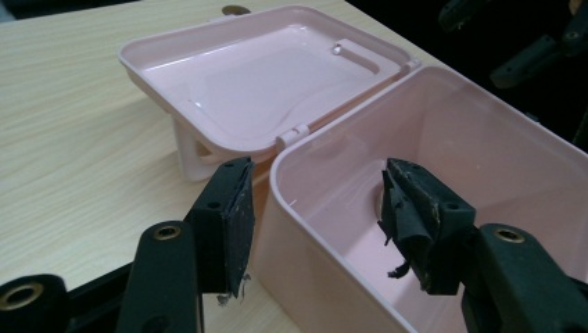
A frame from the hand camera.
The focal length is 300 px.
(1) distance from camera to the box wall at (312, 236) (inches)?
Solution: roughly 5.4 inches
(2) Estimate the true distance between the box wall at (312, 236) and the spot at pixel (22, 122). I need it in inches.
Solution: roughly 12.4 inches
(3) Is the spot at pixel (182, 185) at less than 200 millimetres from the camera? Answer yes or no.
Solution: no
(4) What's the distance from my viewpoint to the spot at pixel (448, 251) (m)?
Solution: roughly 0.075 metres
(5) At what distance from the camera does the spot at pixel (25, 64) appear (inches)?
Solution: roughly 13.0 inches
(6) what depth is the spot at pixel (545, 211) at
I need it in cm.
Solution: roughly 24.7 centimetres
